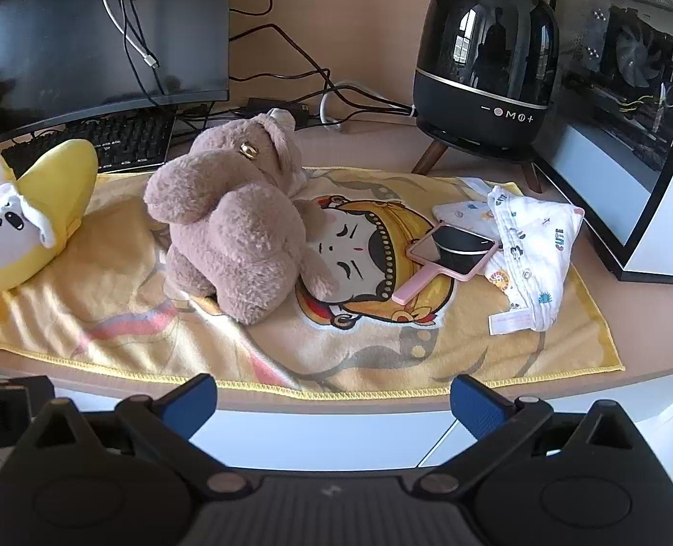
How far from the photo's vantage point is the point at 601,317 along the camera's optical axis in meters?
0.314

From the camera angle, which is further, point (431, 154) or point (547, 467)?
point (431, 154)

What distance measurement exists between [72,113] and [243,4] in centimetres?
34.1

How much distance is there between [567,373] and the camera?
265 millimetres

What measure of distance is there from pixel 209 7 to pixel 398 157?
0.368 m

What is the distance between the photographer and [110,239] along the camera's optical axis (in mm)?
356

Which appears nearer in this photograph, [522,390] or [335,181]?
[522,390]

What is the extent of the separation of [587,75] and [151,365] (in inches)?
27.71

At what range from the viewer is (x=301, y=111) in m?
0.593

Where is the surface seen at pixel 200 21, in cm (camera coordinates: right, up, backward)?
(-18.7, 35.5, -39.2)

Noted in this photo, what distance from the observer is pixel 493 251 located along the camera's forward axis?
0.344 metres

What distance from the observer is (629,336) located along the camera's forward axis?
30.1cm

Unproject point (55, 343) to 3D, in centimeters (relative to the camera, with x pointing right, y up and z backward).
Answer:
(-25.5, -6.0, -25.2)

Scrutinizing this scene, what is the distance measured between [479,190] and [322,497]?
489mm

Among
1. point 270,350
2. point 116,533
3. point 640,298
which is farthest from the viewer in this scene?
point 640,298

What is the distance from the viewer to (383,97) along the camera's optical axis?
1.944 ft

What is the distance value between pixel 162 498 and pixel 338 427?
22.8 cm

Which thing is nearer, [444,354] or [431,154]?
[444,354]

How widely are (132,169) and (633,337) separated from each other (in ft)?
2.269

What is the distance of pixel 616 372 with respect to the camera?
0.268 meters

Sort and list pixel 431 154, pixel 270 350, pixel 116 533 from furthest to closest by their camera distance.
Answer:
pixel 431 154
pixel 270 350
pixel 116 533

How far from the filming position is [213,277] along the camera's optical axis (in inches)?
10.48

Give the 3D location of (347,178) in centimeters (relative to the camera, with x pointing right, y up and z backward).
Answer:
(1.5, 12.5, -46.9)
